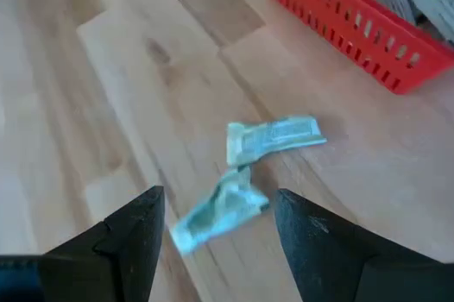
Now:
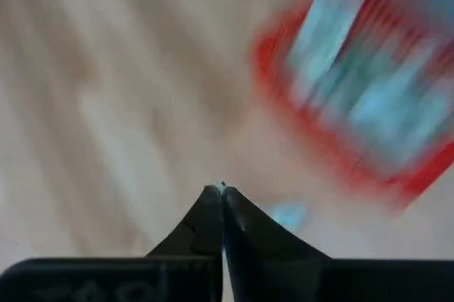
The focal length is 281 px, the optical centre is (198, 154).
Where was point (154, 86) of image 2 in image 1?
[149, 32]
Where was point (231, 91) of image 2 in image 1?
[228, 28]
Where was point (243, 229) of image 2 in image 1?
on the gripper
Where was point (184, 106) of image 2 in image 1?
[177, 47]
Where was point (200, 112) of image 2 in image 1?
[193, 51]
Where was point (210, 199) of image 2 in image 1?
on the gripper
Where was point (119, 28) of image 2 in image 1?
out of view
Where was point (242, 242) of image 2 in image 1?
on the gripper
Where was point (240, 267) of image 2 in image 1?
on the gripper
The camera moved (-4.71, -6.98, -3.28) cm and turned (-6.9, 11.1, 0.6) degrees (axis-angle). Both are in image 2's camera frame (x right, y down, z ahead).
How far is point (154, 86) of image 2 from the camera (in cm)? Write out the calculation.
Same point in image 1: (149, 32)
Lens distortion: small
With the camera's turn undone = (149, 32) rotated by (6.9, -11.1, -0.6) degrees = (83, -19)
Parallax in y = -19 - 86 = -105 px
Pixels from centre = -19 - 154 = -173 px
Depth = (focal length * move down - pixels from centre * move ahead) / parallax = (281 * (-6.98) - (-173) * (-3.28)) / (-105) = (-1961.38 - 567.44) / (-105) = -2528.82 / (-105) = 24.1 cm
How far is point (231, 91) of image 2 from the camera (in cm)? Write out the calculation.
Same point in image 1: (228, 28)
Lens distortion: small
With the camera's turn undone = (228, 28) rotated by (6.9, -11.1, -0.6) degrees = (172, -15)
Parallax in y = -15 - 91 = -106 px
Pixels from centre = -15 - 154 = -169 px
Depth = (focal length * move down - pixels from centre * move ahead) / parallax = (281 * (-6.98) - (-169) * (-3.28)) / (-106) = (-1961.38 - 554.32) / (-106) = -2515.7 / (-106) = 23.7 cm
